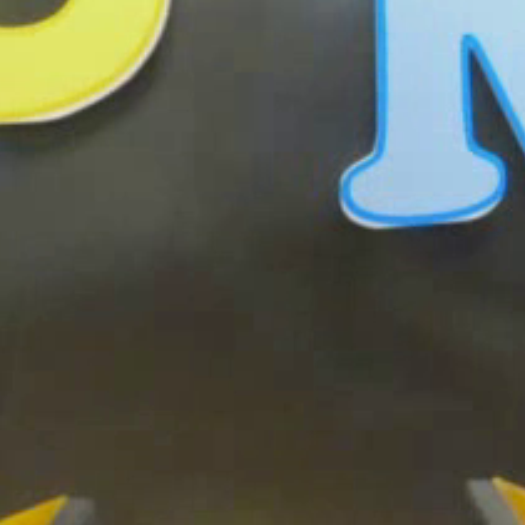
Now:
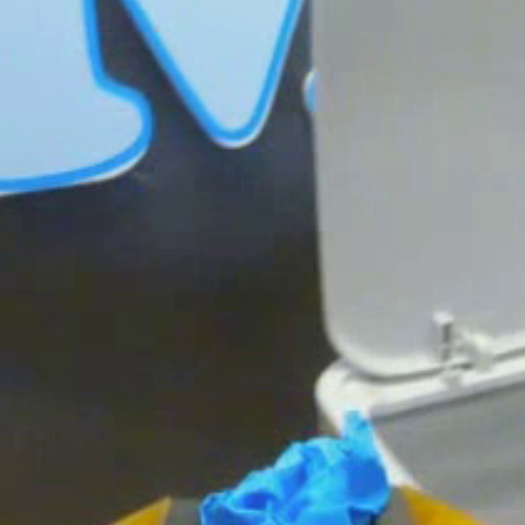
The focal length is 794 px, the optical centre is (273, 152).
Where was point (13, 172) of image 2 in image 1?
[401, 211]
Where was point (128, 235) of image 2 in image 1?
[477, 263]
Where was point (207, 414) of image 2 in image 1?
[511, 404]
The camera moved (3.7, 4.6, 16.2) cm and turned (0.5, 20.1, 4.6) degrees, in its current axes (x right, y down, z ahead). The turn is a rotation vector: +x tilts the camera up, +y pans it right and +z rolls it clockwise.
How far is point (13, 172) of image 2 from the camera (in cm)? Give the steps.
Match in image 1: (401, 211)
Lens distortion: too large to triangulate
Depth ≈ 44.6 cm
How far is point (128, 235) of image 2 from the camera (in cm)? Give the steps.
Match in image 1: (477, 263)
Lens distortion: too large to triangulate
Depth ≈ 46.8 cm
